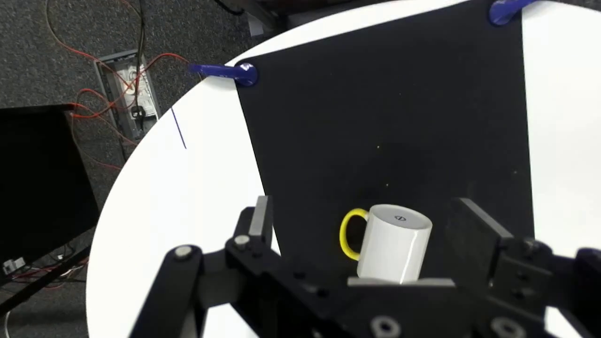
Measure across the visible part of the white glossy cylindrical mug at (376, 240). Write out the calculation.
True size ≈ 12.2 cm
Opposite edges: (339, 235), (426, 248)
Apparent size = sqrt((426 - 339)^2 + (248 - 235)^2) = 88 px
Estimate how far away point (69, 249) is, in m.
1.45
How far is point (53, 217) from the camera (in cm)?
117.1
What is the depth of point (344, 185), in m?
0.47
